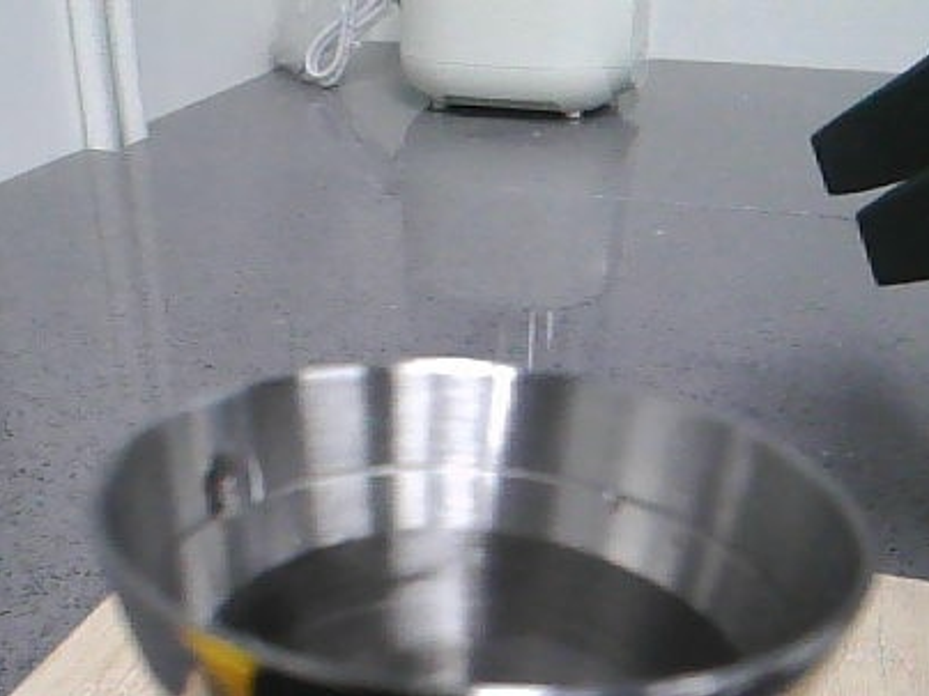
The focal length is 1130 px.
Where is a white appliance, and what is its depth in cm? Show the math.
Location: (541, 56)
Endpoints: (401, 57), (645, 57)
Size in the image = 645 - 401 = 244 px
Real size: about 20.9 cm
Distance = focal length * real size / size in the image = 1130 * 20.9 / 244 = 96.8 cm
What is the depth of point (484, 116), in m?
0.986
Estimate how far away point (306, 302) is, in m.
0.588
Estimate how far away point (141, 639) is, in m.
0.066
